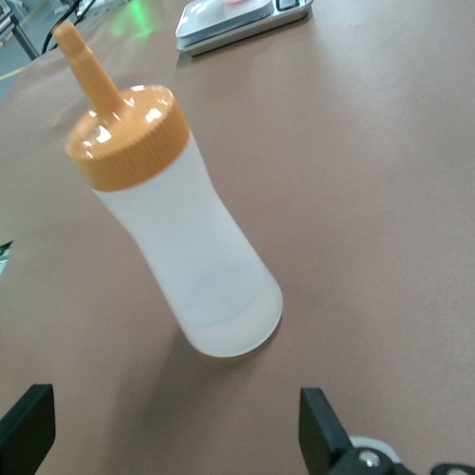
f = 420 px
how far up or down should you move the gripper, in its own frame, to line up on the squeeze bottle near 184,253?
up 49 mm
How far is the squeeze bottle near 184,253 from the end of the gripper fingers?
69 mm
